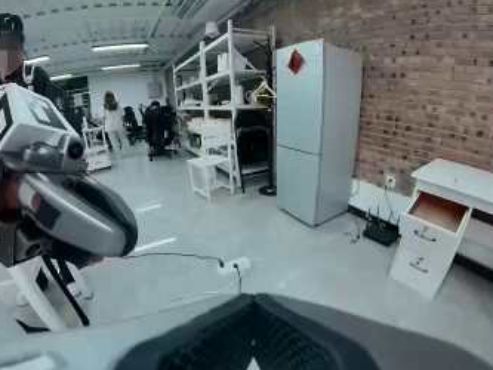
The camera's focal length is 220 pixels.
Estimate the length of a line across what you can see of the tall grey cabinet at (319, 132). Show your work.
Actual size ~ 73.9 cm
Edges: (276, 132), (357, 132)
Apparent size = 357 - 276 = 81 px
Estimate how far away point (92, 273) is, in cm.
146.2
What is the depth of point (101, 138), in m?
5.030
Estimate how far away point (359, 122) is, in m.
1.950
